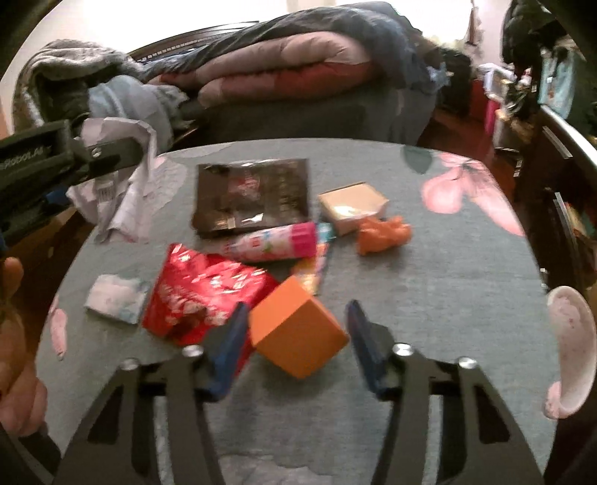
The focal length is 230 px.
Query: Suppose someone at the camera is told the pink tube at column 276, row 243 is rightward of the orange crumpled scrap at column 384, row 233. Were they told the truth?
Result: No
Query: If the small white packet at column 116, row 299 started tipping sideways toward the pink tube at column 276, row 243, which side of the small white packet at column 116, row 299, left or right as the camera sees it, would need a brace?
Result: Right
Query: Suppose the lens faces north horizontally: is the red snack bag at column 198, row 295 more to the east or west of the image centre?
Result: West
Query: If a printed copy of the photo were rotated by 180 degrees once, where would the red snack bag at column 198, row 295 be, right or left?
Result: Right
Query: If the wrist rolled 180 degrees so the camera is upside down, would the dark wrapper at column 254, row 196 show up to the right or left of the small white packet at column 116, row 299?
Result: Left
